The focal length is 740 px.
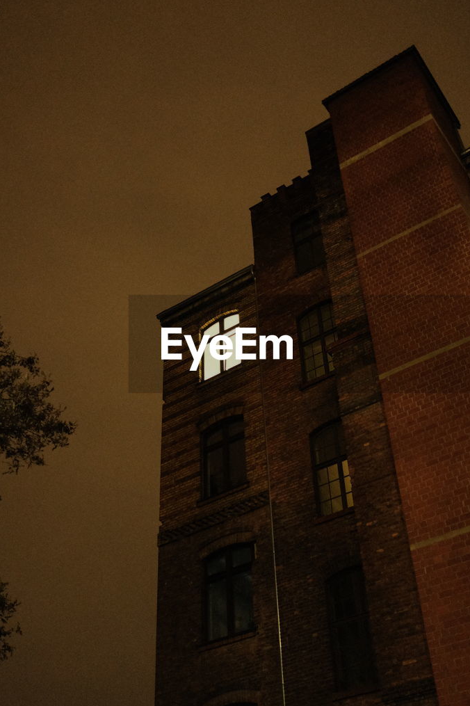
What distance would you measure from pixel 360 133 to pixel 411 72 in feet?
5.63

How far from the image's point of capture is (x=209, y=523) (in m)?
17.1

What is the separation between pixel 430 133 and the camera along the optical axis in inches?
599

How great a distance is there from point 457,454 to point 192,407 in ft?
29.6

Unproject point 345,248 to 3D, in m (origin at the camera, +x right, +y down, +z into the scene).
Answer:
(2.42, -2.29, 16.39)

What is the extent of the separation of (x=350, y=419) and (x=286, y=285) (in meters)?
5.64

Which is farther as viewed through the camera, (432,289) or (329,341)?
(329,341)

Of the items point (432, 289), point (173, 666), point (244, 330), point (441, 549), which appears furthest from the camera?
point (244, 330)

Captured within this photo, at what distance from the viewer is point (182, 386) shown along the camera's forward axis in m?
20.3

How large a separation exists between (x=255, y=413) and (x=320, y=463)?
2618 mm

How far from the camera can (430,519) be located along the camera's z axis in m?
11.7

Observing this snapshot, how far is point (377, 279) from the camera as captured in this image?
14.4m

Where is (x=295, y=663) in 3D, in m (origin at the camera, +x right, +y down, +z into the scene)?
(1.13, 5.77, 13.95)

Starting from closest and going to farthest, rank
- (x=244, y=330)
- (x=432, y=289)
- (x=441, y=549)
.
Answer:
(x=441, y=549)
(x=432, y=289)
(x=244, y=330)

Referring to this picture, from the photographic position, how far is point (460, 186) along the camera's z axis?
1497 centimetres

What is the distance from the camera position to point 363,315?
14807 mm

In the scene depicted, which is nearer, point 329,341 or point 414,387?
point 414,387

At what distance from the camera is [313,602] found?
14.3 meters

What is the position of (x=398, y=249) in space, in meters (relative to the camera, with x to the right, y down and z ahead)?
(3.14, -2.00, 14.41)

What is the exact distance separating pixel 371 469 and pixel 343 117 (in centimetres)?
847

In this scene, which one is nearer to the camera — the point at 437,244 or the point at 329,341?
the point at 437,244

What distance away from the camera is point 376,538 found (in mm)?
12632

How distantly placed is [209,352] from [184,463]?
330cm
